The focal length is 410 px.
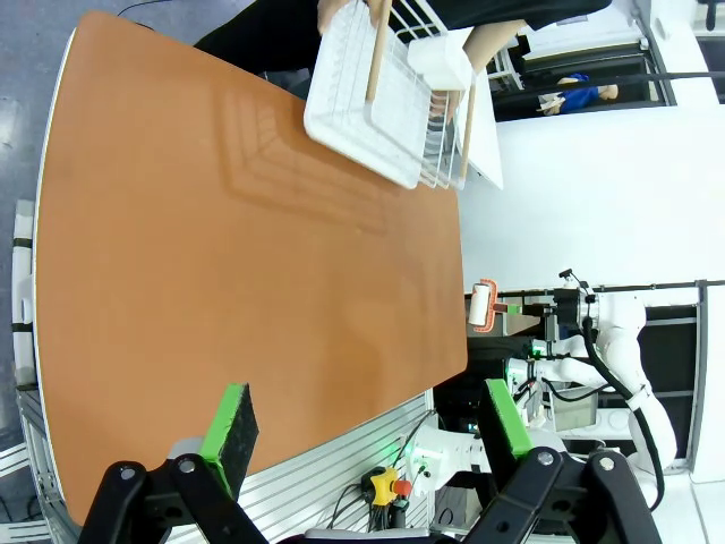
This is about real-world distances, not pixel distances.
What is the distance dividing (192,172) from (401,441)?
0.890m

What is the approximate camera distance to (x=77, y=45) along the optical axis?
31.8 cm

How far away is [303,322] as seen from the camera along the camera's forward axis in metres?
0.620

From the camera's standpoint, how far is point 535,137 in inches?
94.53

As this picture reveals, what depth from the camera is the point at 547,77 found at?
9.263 ft

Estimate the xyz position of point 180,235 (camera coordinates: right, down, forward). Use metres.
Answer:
(-0.212, -0.050, 0.446)

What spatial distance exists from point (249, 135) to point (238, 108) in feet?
0.144

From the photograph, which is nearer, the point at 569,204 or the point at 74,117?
the point at 74,117

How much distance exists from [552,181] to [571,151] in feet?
0.796

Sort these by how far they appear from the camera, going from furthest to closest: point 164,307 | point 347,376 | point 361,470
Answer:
1. point 361,470
2. point 347,376
3. point 164,307

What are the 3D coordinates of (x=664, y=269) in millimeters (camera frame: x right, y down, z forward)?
(1901, -56, 2095)

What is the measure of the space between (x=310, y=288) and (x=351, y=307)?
119mm

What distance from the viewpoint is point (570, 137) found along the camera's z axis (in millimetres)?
2295

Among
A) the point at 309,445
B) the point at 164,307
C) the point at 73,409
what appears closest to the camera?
the point at 73,409

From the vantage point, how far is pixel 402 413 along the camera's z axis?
1077mm

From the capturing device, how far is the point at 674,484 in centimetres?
233.8

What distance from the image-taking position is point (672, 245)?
80.69 inches

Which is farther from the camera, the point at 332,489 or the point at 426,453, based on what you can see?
the point at 426,453

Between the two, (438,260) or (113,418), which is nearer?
(113,418)

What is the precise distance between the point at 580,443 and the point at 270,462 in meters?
3.006

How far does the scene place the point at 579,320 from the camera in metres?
0.886

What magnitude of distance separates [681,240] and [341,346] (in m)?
2.447

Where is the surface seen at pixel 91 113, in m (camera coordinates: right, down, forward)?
(-0.287, -0.174, 0.344)
